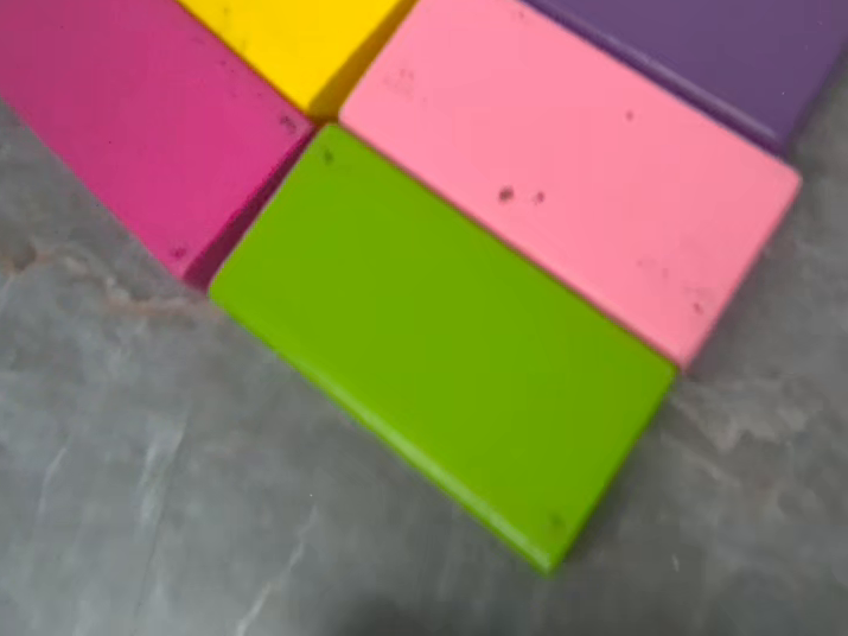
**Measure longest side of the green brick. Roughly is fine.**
Around 6 centimeters long.

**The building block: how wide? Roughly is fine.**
My estimate is 3 centimeters.

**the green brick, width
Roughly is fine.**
I'd estimate 3 centimeters.

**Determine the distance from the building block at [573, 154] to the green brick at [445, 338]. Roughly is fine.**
About 3 centimeters apart.

